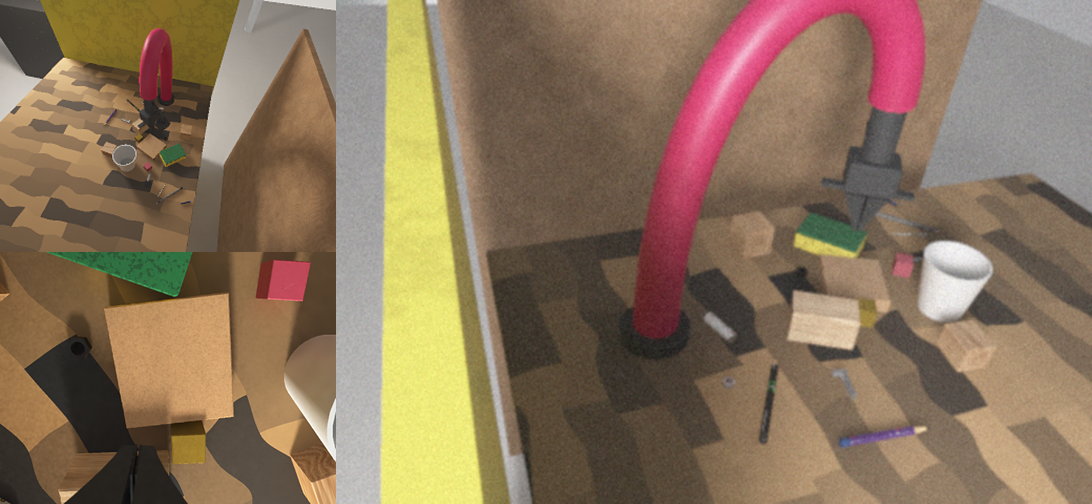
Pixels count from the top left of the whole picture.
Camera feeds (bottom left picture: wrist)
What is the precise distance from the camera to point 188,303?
0.181 m

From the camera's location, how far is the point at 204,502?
26.2 cm

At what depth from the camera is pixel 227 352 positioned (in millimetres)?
193

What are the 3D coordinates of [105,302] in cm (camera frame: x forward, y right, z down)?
(20.0, -4.8, -5.9)

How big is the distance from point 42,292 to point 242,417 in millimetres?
195

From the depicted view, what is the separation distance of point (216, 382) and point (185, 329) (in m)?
0.048

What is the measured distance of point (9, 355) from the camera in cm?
21.2

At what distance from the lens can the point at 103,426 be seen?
233 mm

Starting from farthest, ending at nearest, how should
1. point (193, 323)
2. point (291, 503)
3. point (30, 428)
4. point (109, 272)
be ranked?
point (291, 503) → point (30, 428) → point (193, 323) → point (109, 272)

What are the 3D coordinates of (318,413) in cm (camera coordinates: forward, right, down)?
(15.2, 8.8, 2.1)

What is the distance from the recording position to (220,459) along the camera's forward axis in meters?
0.246

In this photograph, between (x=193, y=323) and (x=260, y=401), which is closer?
(x=193, y=323)

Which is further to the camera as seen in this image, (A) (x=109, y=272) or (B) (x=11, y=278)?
(B) (x=11, y=278)

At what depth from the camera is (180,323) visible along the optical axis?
0.609ft

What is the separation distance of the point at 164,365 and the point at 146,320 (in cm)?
3.6

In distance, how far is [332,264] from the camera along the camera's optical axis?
193mm

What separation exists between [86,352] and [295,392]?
0.533ft
